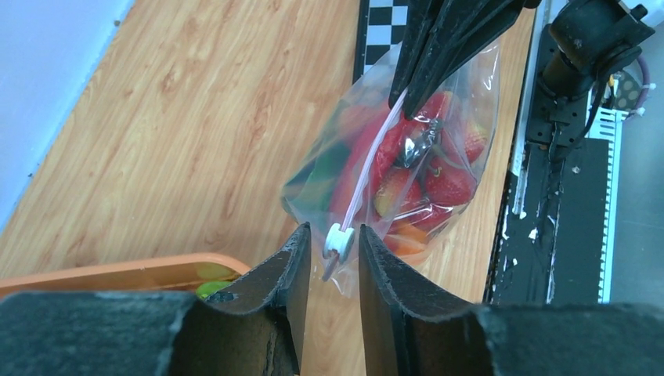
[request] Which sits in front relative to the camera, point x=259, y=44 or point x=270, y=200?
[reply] Point x=270, y=200.
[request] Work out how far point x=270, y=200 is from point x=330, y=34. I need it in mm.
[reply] Roughly 297 mm.
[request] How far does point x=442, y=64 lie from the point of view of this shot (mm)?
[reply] Roughly 153 mm.
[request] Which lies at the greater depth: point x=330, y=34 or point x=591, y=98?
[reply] Point x=330, y=34.
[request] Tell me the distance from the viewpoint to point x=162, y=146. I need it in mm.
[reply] Roughly 534 mm.
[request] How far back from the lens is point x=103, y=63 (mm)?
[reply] Roughly 601 mm.
